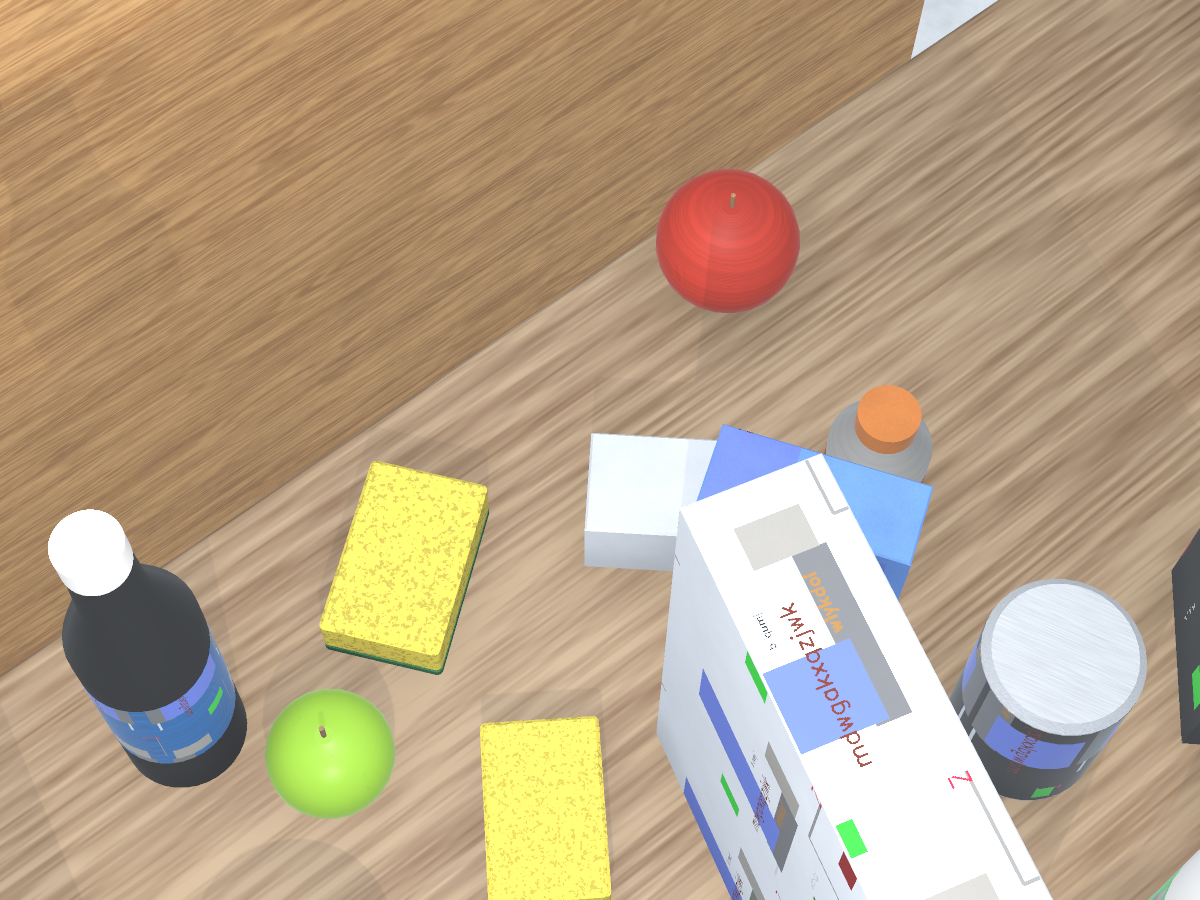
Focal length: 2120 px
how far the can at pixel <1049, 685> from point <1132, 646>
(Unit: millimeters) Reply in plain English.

The distance is about 43 mm.

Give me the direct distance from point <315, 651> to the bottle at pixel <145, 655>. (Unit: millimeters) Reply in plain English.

~176 mm

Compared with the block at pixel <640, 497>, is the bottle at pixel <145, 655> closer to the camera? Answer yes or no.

Yes.

